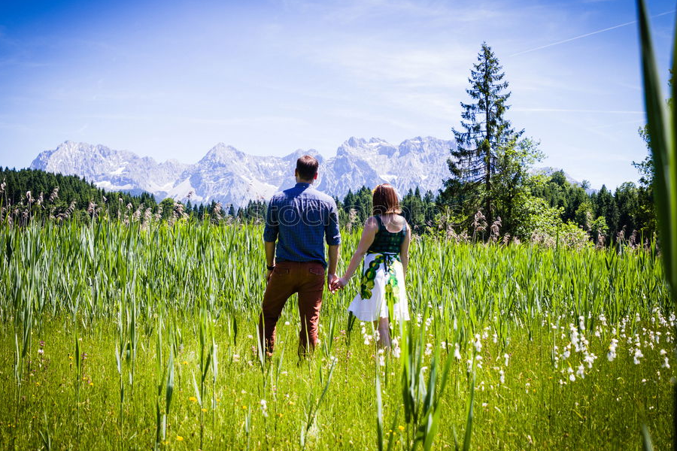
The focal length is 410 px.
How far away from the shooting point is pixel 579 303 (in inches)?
229

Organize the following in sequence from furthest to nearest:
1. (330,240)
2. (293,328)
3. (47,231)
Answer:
(47,231), (293,328), (330,240)

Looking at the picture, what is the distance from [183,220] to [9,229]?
275 cm

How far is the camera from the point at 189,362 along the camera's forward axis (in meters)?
4.61

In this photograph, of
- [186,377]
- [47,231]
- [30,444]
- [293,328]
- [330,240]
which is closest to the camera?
[30,444]

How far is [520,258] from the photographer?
710 cm

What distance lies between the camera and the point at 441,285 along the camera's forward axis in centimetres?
629

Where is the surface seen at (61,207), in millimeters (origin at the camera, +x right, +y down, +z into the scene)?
(-5919, -397, 8635)

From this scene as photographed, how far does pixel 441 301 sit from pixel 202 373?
12.9 feet

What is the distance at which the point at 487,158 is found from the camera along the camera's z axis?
3680 cm

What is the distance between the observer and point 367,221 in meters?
4.88

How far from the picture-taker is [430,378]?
169 cm

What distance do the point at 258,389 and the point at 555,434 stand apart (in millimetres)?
2363

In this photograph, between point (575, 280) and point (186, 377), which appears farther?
point (575, 280)

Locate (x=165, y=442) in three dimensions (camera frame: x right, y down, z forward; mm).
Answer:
(-1202, 1504, 2841)

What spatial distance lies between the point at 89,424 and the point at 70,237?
13.6 feet

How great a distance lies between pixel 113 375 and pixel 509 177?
37149 mm

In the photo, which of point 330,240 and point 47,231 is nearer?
point 330,240

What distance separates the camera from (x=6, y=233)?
17.8 ft

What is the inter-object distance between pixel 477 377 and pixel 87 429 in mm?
3330

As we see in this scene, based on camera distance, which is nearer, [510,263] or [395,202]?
[395,202]

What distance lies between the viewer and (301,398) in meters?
3.59

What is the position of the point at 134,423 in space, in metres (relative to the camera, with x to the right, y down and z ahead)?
(-1.58, 1.53, 3.16)
